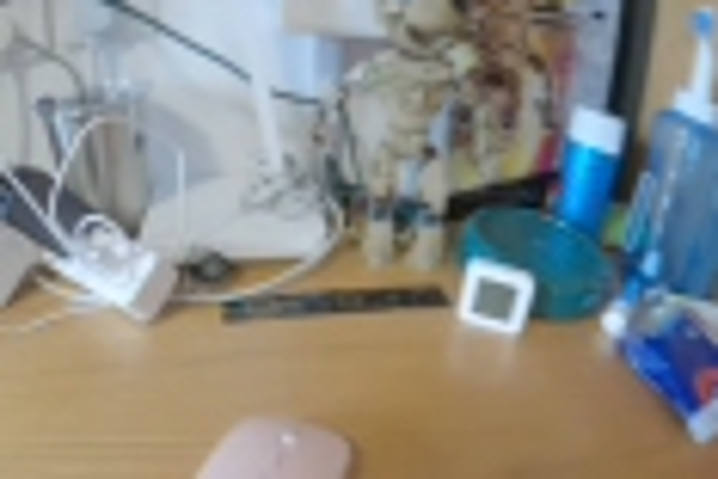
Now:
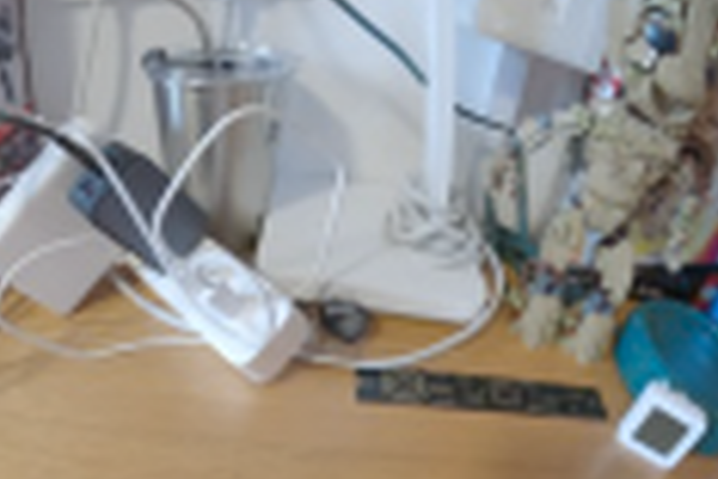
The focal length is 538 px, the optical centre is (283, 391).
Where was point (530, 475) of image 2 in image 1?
[375, 350]
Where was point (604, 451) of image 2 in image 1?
[453, 331]
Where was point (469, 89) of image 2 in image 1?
[295, 79]
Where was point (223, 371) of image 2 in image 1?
[121, 321]
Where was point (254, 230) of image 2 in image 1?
[138, 219]
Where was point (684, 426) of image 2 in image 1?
[512, 289]
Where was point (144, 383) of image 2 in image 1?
[62, 340]
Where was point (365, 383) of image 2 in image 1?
[229, 310]
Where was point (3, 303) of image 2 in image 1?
out of view
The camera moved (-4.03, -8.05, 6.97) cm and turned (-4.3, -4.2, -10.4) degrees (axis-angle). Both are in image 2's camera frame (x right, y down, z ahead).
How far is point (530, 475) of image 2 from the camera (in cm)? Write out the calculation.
Match in image 1: (375, 350)
Lens distortion: too large to triangulate
Depth ≈ 25.4 cm
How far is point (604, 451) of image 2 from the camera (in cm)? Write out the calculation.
Match in image 1: (453, 331)
Lens distortion: too large to triangulate
Depth ≈ 26.7 cm
